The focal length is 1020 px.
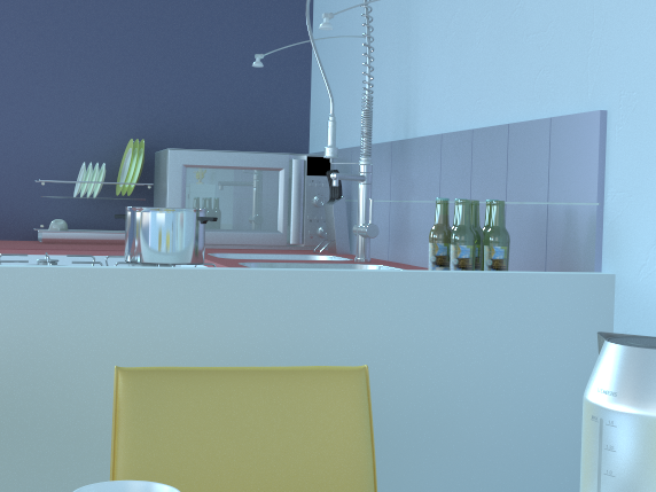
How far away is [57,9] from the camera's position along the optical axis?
378 centimetres

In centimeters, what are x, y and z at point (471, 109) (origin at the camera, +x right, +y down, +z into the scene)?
(37, -35, 263)

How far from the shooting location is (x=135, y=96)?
3878mm

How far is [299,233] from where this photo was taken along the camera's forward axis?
3686 millimetres

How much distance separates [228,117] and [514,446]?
2339 mm

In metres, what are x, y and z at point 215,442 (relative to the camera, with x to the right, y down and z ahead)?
(-0.15, 0.26, 1.32)

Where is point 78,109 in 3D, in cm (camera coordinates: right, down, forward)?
(-95, -52, 382)

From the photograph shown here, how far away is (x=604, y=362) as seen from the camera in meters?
0.84

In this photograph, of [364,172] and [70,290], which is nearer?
[70,290]

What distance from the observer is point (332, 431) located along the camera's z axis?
1360 millimetres

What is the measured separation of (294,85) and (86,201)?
94 cm

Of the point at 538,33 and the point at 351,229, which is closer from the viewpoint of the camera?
the point at 538,33

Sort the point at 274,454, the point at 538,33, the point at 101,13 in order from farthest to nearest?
the point at 101,13, the point at 538,33, the point at 274,454

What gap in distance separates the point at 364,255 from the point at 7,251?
44.9 inches

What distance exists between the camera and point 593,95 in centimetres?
208

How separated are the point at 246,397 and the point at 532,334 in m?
0.78

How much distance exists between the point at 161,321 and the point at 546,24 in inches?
44.1

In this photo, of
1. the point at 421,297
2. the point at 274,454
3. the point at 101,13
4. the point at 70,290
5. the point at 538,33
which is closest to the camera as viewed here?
the point at 274,454

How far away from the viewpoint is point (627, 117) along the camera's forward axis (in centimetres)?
197

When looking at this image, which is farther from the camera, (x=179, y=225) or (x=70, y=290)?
(x=179, y=225)

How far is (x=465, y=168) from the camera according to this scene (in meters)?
2.63

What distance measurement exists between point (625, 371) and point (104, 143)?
3259 millimetres

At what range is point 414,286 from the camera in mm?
1882
